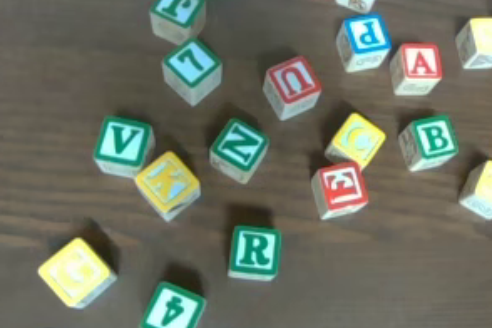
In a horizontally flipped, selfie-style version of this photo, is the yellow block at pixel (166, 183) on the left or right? right
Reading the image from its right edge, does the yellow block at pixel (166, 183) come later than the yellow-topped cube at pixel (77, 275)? no
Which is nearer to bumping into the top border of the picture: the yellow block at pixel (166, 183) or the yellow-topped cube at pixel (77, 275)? the yellow block
